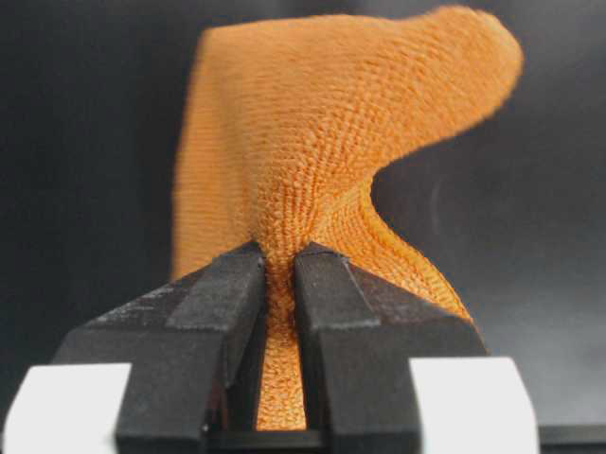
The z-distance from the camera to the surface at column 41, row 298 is 0.266 m.
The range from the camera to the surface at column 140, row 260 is 0.258 m.
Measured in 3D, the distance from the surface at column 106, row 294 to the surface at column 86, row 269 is 0.014 m.
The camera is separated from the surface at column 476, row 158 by 0.270 m.
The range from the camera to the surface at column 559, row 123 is 0.267 m.
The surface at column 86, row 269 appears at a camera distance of 0.261 m.
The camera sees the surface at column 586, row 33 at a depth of 0.260 m.
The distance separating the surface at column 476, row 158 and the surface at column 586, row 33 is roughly 0.071 m.
